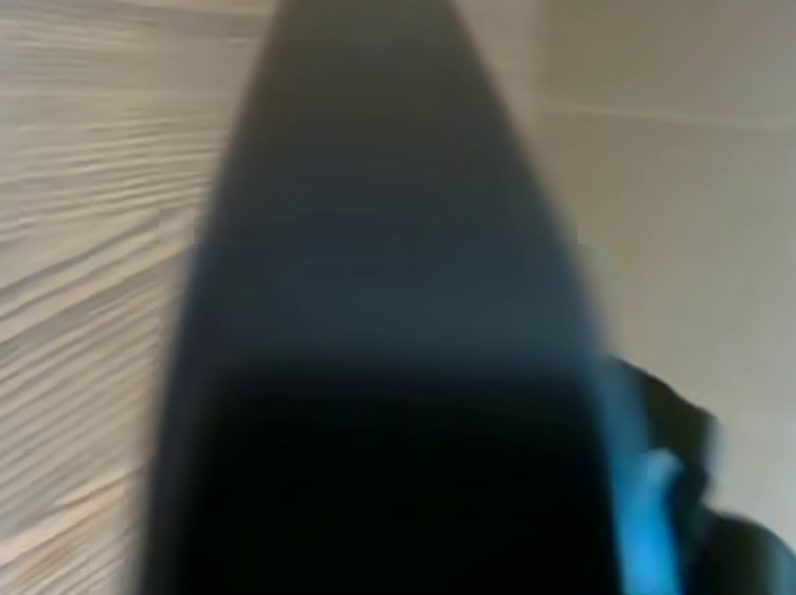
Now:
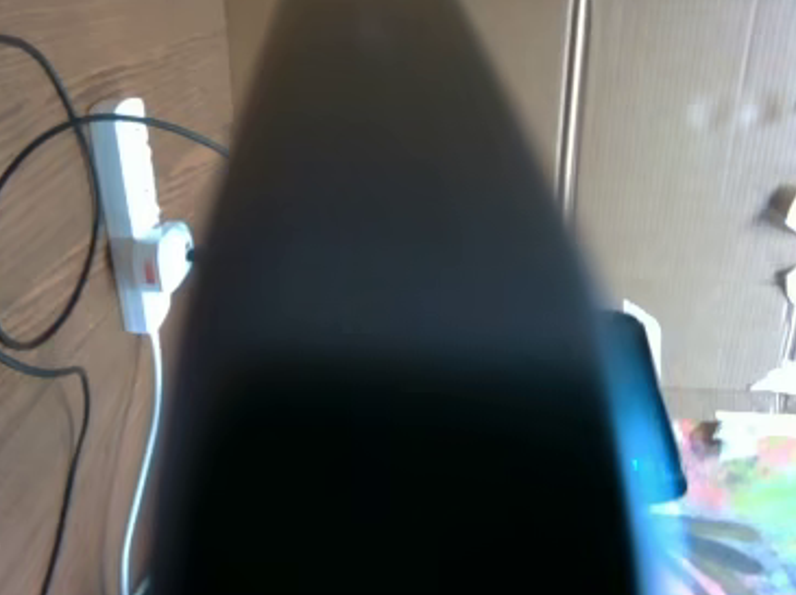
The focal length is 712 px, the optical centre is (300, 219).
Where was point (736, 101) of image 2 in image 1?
out of view
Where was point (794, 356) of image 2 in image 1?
out of view
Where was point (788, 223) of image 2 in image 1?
out of view
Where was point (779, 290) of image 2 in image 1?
out of view
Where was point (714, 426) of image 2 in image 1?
out of view
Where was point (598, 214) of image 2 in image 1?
out of view
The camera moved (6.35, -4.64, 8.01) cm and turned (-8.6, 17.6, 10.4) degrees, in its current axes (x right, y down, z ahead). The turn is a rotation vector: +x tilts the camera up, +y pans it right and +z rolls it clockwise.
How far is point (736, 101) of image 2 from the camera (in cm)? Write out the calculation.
In image 1: out of view, so can't triangulate
Depth by eye: about 83.8 cm
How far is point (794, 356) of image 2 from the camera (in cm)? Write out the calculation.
In image 1: out of view, so can't triangulate
Depth by eye: about 94.2 cm
